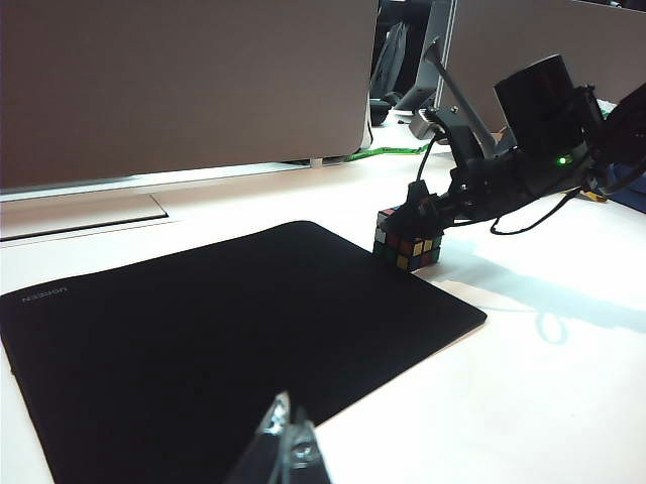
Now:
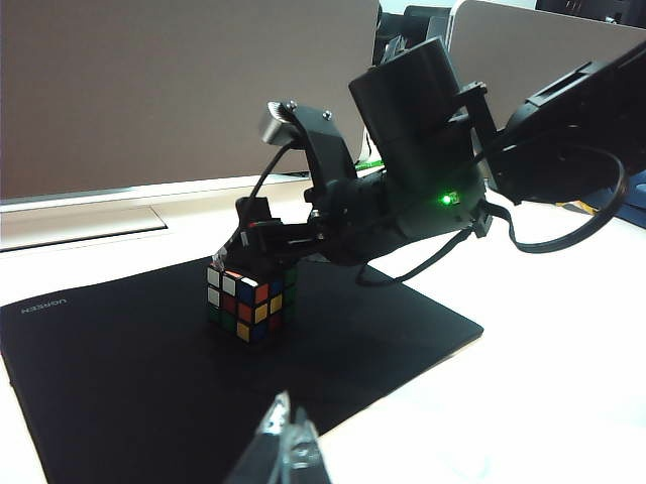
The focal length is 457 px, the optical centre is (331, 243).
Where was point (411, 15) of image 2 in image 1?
[411, 2]
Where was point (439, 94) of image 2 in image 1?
moved
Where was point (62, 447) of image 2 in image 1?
[64, 433]
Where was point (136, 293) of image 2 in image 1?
[137, 281]
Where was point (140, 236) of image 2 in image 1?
[140, 225]
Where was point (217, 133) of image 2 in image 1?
[216, 121]
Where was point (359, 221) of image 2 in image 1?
moved
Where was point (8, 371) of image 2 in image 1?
[9, 358]
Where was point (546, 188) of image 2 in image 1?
moved
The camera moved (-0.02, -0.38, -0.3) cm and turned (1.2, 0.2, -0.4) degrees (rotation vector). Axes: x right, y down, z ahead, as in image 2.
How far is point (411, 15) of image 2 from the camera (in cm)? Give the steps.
Same point in image 1: (411, 2)
Lens distortion: small
Without the rotation = (411, 2) rotated by (-1.2, -0.2, 0.4) degrees = (410, 15)
Shift in x = 410 - 411 = -1 px, too small to triangulate
Depth ~ 199.6 cm
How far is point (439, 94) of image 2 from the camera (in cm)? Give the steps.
Same point in image 1: it moved, so can't triangulate
Depth ~ 25.4 cm
